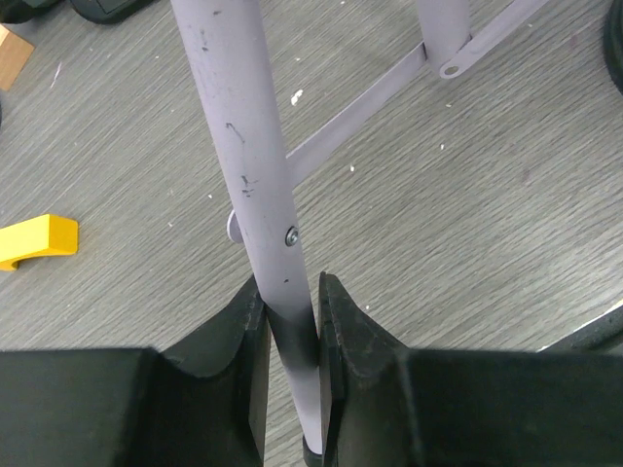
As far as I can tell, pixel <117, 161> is 31.1 centimeters from the camera.
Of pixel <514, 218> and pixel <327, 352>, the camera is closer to pixel <327, 352>.
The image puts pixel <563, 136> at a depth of 20.4 centimeters.
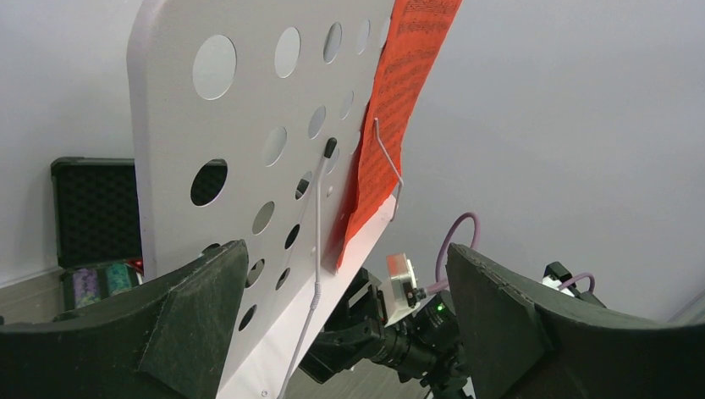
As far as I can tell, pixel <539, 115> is 77.4 centimeters from the camera.
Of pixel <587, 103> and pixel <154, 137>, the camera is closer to pixel <154, 137>.
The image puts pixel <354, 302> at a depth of 46.2 centimeters.
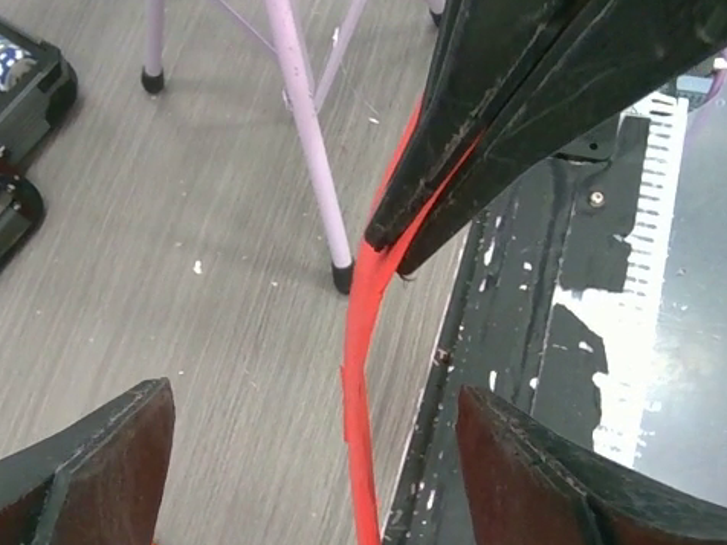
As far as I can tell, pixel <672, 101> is 52.9 centimeters from the camera.
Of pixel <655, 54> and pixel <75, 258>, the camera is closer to pixel <655, 54>.
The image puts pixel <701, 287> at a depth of 47.0 centimeters.
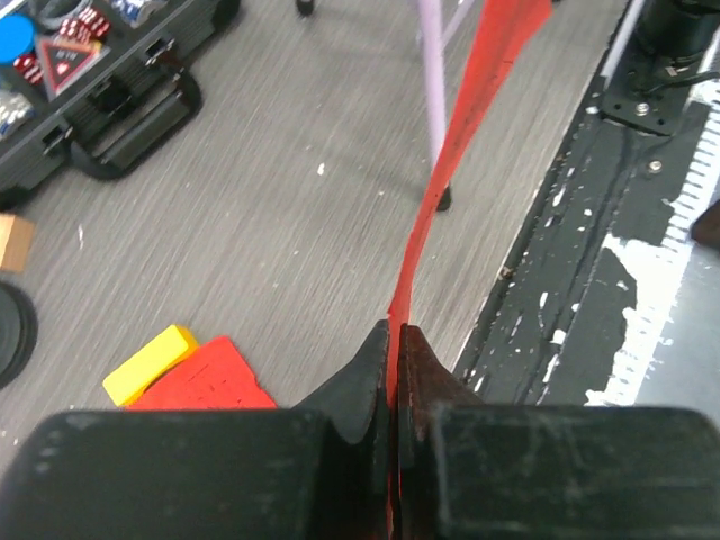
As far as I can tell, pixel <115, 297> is 47.1 centimeters from the camera.
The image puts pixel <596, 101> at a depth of 43.6 centimeters.
